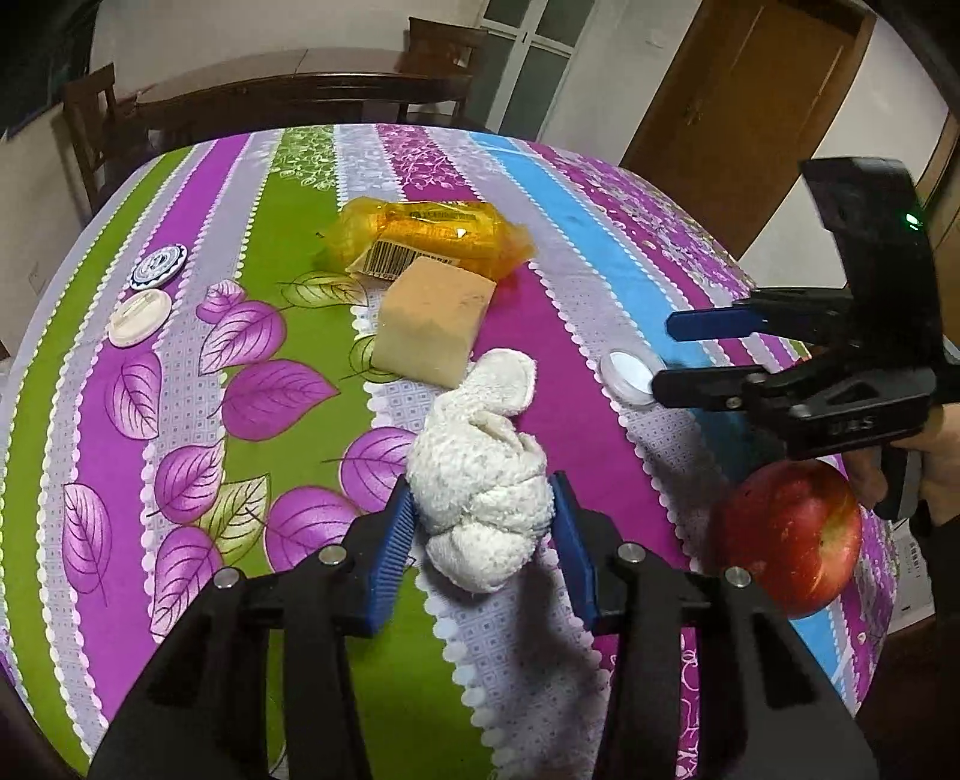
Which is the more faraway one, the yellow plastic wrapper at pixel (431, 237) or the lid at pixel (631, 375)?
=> the lid
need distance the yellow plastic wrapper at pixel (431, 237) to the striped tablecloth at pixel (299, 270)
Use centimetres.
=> 7.3 centimetres
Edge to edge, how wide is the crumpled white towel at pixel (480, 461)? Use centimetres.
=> 4.1 centimetres
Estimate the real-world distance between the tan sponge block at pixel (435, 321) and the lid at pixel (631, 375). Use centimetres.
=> 11.4 centimetres
